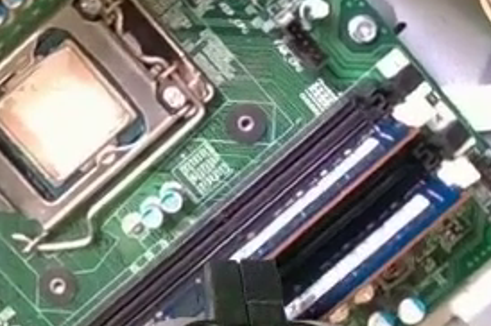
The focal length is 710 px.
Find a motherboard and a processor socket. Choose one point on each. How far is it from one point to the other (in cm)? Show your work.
Motherboard: at (17, 60), depth ~ 20.3 cm
Processor socket: at (97, 88), depth ~ 20.3 cm
Offset across the image ~ 2.5 cm
Depth offset = 20.3 - 20.3 = 0.0 cm
Total distance = sqrt(offset across the image**2 + depth offset**2) = sqrt(2.5**2 + 0.0**2) = 2.5 cm
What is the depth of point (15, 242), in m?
0.21
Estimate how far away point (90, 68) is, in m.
0.20
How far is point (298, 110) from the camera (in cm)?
20.8
